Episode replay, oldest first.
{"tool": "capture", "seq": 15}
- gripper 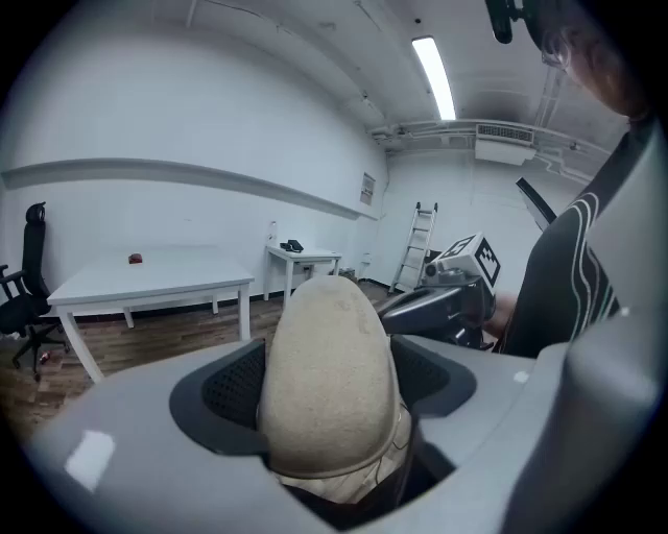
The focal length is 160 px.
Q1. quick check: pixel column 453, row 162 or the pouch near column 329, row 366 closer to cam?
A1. The pouch near column 329, row 366, it seems.

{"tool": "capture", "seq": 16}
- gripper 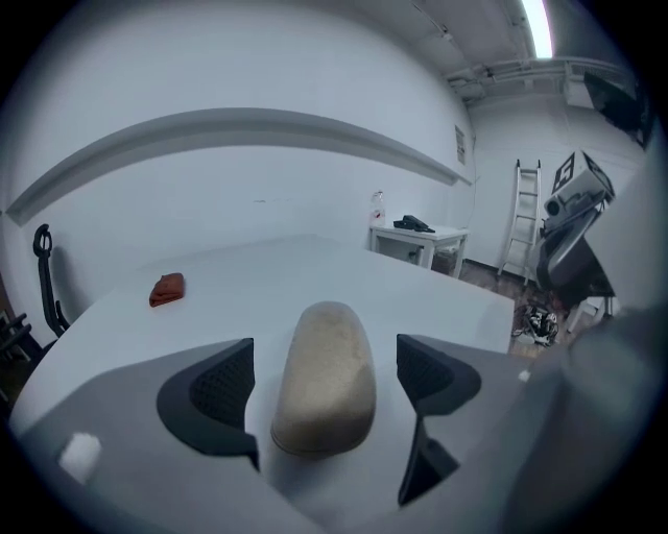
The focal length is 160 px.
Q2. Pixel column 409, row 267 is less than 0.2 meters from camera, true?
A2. no

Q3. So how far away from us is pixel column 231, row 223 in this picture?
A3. Pixel column 231, row 223 sits about 0.65 meters away.

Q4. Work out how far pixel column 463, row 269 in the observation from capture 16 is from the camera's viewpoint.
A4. Roughly 1.95 meters.

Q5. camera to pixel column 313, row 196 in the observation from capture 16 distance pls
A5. Estimated at 0.82 meters.

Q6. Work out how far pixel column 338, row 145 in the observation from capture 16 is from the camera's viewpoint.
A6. The depth is 0.79 meters.

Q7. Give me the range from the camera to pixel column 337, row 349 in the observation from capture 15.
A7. The depth is 0.07 meters.

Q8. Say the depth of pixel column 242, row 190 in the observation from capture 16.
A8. It's roughly 0.64 meters from the lens.

